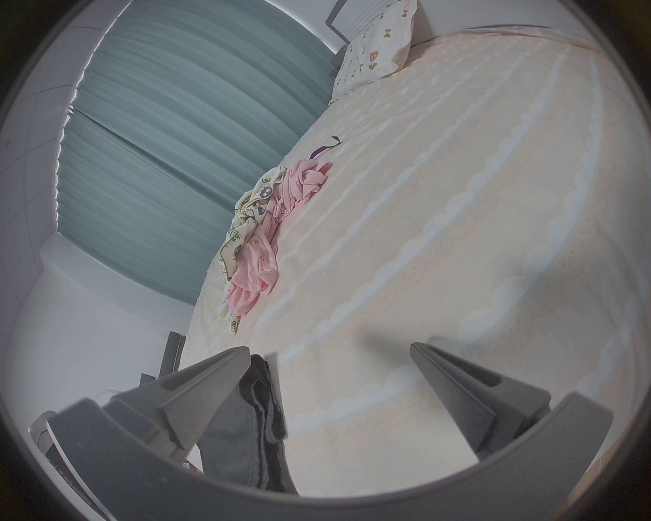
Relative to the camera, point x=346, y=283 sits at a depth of 6.9 inches.
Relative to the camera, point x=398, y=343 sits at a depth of 4.4 inches.
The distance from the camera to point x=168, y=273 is 68.4 inches.
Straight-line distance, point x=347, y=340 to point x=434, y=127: 10.9 inches.
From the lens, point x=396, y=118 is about 9.8 inches away.
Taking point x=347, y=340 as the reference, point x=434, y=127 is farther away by 1.2 inches.
